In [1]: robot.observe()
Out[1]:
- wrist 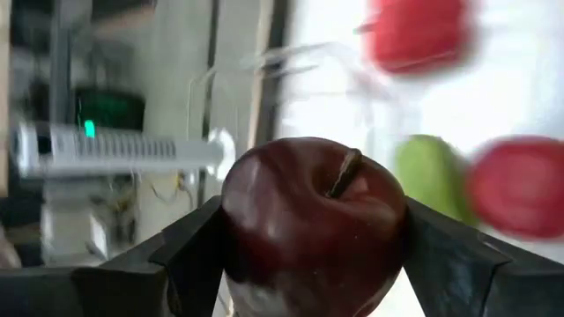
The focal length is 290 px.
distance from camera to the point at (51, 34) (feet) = 8.9
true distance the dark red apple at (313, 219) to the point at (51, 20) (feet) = 12.3
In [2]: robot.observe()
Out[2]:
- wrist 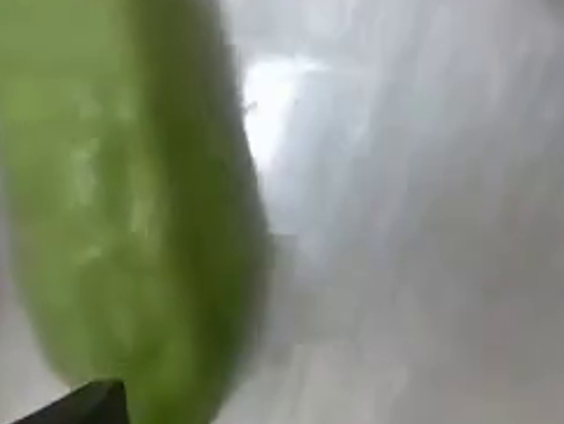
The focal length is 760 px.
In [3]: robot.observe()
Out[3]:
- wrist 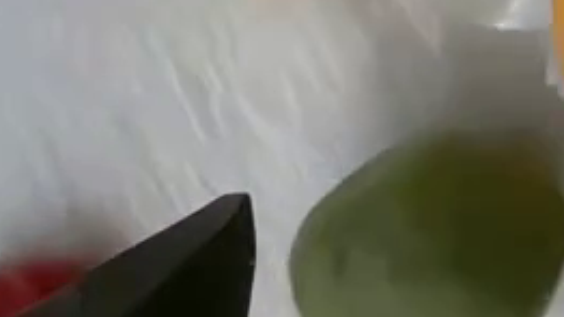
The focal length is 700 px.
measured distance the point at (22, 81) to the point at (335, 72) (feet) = 0.3
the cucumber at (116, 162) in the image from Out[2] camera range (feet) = 0.5
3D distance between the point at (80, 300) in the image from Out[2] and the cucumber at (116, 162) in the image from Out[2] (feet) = 0.1
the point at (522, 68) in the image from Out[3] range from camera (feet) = 0.5
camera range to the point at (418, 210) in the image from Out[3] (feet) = 0.4
